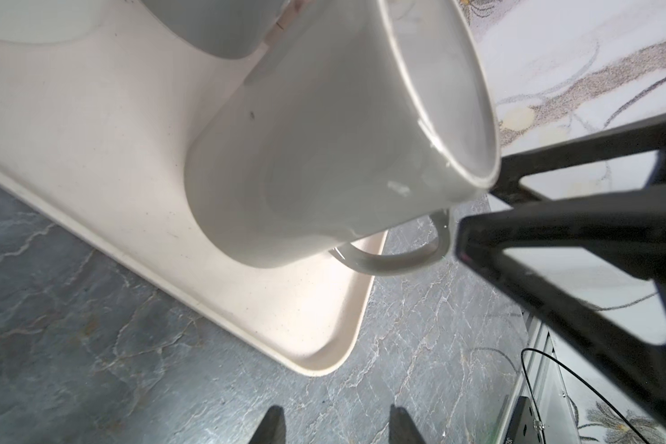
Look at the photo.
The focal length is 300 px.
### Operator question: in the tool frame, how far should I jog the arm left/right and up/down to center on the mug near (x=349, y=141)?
Right: 0.003 m and up: 0.076 m

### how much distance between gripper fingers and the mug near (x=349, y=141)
Approx. 0.078 m

